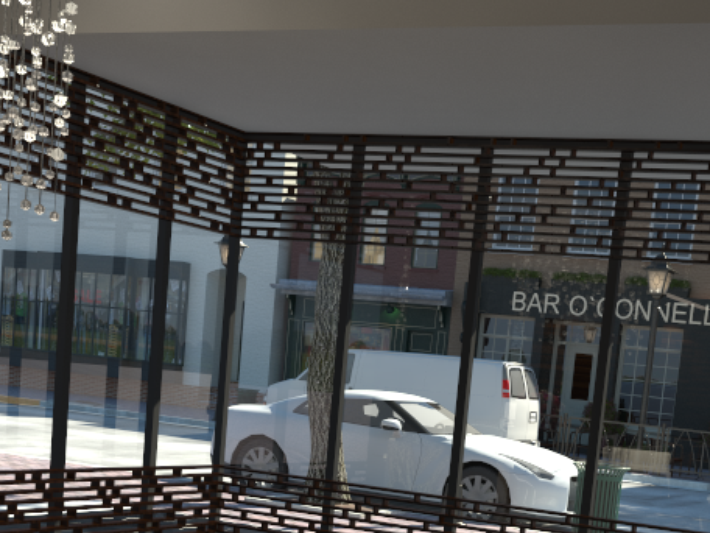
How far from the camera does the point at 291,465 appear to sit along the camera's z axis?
28.6 feet

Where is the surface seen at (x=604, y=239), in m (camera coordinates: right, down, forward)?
(1.43, -0.15, 7.83)

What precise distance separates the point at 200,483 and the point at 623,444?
9.10 ft

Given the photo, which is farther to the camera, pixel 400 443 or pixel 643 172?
pixel 400 443

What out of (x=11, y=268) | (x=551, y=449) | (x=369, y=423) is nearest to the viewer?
(x=11, y=268)

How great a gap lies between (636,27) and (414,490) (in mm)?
3635

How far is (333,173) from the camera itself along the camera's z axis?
879 centimetres

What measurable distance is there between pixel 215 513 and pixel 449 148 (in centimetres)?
279

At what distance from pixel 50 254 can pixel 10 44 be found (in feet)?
8.70

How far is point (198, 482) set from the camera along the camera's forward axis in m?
8.69

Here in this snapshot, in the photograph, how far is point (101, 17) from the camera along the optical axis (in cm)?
676

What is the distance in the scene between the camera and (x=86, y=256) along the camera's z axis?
7.87m

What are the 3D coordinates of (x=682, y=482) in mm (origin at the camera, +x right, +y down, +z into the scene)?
(1856, 1191, 7470)

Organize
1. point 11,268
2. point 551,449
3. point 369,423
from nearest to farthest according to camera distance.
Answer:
point 11,268 < point 551,449 < point 369,423

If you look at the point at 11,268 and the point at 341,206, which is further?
the point at 341,206

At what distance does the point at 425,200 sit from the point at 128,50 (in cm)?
210

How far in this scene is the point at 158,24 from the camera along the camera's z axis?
6.60 m

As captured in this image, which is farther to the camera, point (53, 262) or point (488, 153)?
point (488, 153)

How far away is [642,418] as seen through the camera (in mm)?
7632

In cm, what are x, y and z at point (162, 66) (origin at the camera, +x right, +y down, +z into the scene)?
(-97, -97, 734)

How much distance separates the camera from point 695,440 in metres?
7.47

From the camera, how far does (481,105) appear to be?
7.36 meters

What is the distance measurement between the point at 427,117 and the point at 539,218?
2.90ft
